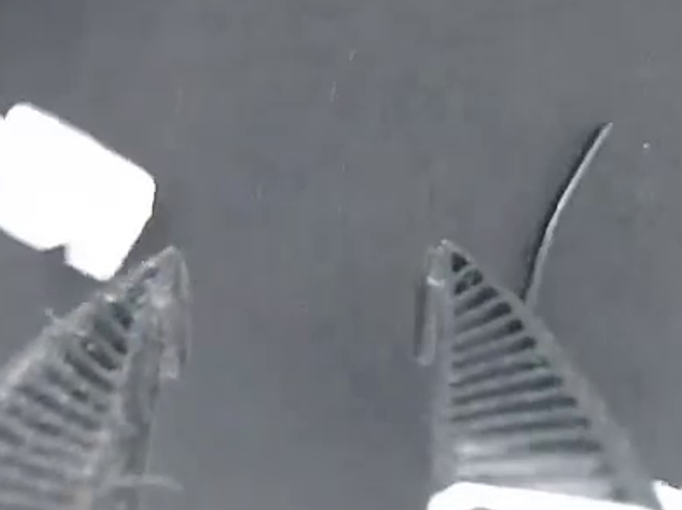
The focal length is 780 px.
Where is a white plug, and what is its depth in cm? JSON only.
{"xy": [51, 185], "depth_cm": 23.3}
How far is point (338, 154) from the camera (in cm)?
26.6
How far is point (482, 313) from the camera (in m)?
0.110
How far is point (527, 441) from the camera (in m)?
0.089
